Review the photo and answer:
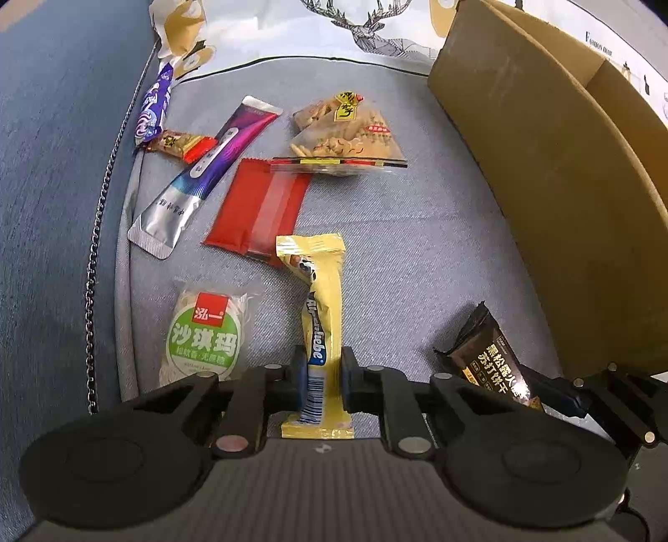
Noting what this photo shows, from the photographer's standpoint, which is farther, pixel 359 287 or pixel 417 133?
pixel 417 133

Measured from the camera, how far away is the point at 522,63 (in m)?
0.152

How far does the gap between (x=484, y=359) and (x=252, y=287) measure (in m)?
0.142

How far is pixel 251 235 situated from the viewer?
0.185 m

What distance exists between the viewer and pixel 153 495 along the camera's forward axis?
1.52 inches

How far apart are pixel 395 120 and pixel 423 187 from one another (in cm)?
7.8

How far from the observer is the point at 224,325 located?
142 mm

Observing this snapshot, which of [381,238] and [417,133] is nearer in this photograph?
[381,238]

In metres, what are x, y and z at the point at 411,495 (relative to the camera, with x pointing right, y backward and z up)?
(0.015, -0.043, -0.038)

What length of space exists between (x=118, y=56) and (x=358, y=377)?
295 mm

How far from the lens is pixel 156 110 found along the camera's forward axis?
217 millimetres

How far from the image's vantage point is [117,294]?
165 mm

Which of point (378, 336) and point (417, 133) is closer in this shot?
point (378, 336)

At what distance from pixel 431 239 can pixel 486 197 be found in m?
0.077

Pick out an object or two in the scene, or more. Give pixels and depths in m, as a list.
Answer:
- yellow candy stick [321,329]: 0.140 m
- grey sofa cushion [417,250]: 0.202 m

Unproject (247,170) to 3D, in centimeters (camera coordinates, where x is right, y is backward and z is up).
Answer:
(-5.6, -20.8, 7.8)

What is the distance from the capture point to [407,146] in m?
0.238

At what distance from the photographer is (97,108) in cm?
14.6
